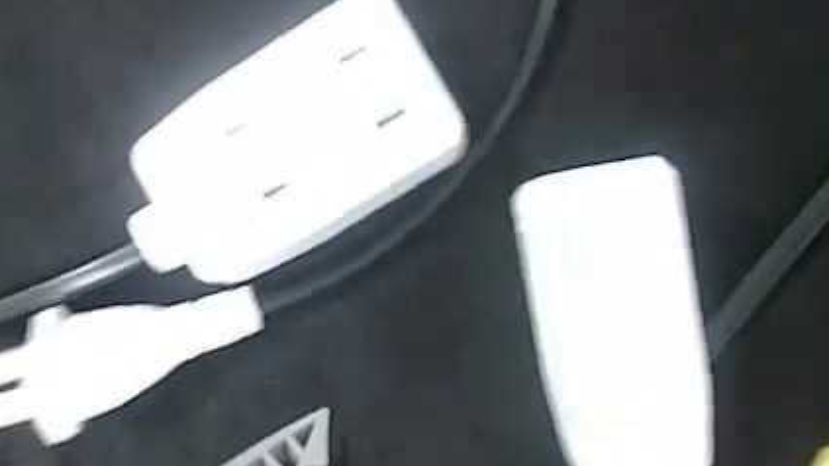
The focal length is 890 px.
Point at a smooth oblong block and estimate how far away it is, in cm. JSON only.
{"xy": [612, 322], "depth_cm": 13.6}
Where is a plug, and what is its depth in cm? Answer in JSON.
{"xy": [102, 361], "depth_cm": 15.2}
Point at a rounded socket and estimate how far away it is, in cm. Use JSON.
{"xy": [298, 136], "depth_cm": 14.0}
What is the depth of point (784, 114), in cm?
15.2
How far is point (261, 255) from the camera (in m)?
0.14
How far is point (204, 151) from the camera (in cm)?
14.1
